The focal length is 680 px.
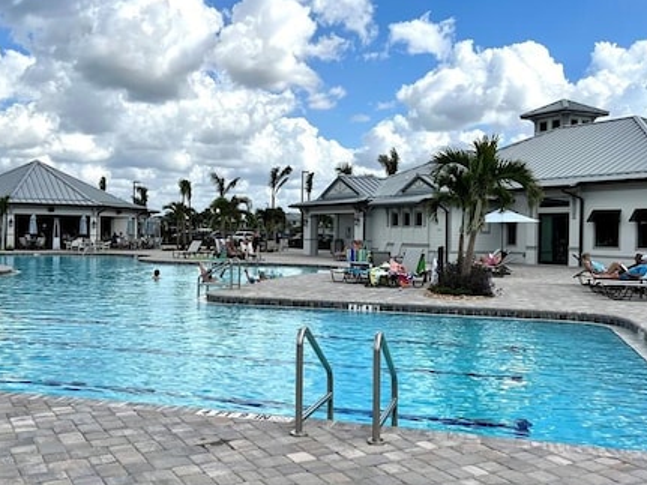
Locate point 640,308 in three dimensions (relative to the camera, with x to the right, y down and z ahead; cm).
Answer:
(629, 131, 1392)

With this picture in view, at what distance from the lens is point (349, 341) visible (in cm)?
1105

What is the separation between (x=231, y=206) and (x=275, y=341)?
119ft

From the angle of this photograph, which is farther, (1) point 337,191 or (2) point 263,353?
(1) point 337,191

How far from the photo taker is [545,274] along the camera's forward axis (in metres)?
23.0

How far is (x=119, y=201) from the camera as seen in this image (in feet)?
157

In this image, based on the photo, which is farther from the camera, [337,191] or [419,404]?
[337,191]

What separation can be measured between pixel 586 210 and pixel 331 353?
730 inches

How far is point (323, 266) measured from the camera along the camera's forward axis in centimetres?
2927

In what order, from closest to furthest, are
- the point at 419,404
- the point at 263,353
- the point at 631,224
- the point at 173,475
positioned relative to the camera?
the point at 173,475, the point at 419,404, the point at 263,353, the point at 631,224

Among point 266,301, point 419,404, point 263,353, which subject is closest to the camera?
point 419,404

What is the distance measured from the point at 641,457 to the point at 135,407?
375 centimetres

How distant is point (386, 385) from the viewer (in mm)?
8728

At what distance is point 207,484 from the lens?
3.89 meters

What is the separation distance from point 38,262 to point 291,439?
96.5 ft

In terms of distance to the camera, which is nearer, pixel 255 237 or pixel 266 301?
pixel 266 301

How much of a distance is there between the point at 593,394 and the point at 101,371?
6.03 m

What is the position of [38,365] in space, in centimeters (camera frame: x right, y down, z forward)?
(-384, 166, 890)

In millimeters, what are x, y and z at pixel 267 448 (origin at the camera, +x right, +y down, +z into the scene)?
(-379, 1394, 4586)

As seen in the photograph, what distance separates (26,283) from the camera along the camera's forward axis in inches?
806

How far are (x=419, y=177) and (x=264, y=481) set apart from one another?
28.7 meters

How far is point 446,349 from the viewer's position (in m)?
10.6

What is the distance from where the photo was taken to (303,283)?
19.1 m
